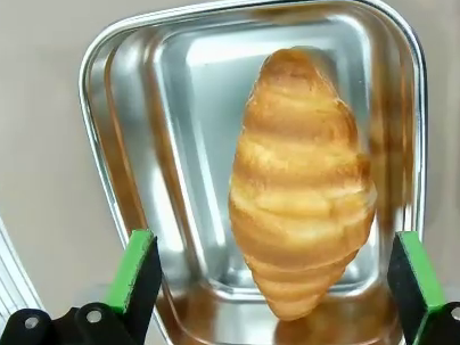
Q: narrower than 10 centimeters, the bread?
1: Yes
2: No
A: 1: Yes
Q: how far away is the bread from the camera in this shot
1: 16.5 centimeters
2: 9.8 centimeters
3: 5.8 centimeters
A: 1: 16.5 centimeters
